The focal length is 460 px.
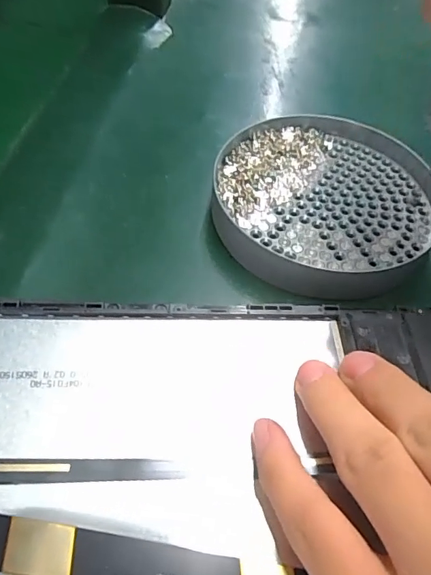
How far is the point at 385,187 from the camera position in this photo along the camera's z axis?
0.250m

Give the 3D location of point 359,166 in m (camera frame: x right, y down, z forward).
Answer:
(0.079, -0.066, 0.259)

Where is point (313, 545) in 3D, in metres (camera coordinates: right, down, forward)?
(0.024, 0.064, 0.111)

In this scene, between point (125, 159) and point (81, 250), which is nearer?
point (81, 250)

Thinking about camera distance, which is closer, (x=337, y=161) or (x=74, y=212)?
(x=74, y=212)

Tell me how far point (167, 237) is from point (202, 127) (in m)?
0.095

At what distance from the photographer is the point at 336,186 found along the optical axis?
248mm

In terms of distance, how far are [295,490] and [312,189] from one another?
165 millimetres

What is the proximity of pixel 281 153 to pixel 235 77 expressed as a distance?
0.100 metres

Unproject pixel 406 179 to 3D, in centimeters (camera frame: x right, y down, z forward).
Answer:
(10.3, -5.8, 25.5)

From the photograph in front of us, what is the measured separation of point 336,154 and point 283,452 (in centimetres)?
18.6

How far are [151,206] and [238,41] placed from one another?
18.7 cm

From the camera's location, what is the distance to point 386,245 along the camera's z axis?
0.224m

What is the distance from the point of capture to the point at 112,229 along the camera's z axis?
9.12 inches

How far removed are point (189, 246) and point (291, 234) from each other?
0.050m

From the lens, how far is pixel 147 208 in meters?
0.245

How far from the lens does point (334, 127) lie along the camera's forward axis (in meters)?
0.269

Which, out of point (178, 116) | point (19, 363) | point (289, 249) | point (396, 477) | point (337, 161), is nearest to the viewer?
point (396, 477)

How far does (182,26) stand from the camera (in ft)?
1.205

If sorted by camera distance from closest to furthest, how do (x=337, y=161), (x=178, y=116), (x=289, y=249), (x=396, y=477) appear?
(x=396, y=477), (x=289, y=249), (x=337, y=161), (x=178, y=116)

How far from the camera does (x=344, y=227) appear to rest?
230mm

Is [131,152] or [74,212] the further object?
[131,152]

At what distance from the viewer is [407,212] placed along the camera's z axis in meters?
0.240
